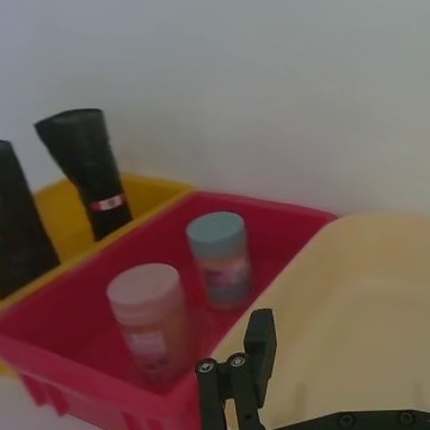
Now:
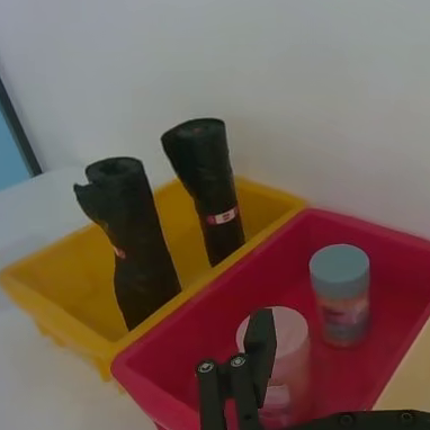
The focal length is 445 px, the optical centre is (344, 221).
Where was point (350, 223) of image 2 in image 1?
[232, 200]
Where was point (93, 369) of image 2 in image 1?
out of view
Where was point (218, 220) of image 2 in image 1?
[104, 206]
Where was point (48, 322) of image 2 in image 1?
out of view
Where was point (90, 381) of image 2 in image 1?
out of view
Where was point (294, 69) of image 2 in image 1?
[166, 59]
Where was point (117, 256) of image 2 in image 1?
out of view
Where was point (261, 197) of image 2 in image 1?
[150, 187]
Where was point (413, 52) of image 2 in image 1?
[264, 34]
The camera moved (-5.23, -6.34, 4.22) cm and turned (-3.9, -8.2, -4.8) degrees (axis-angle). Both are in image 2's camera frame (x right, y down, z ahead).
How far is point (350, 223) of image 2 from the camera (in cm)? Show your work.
Same point in image 1: (232, 200)
Lens distortion: small
Corrected for the turn = (232, 200) rotated by (3.9, 8.2, 4.8) degrees = (301, 164)
Shift in y = 164 - 223 = -59 px
Pixels from centre = 164 - 221 = -57 px
Depth = (focal length * move down - pixels from centre * move ahead) / shift = (445 * (-6.34) - (-57) * 4.22) / (-59) = (-2821.3 - (-240.54)) / (-59) = -2580.76 / (-59) = 43.7 cm
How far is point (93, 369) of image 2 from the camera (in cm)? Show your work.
Same point in image 1: out of view, so can't triangulate
Estimated depth: about 37.8 cm
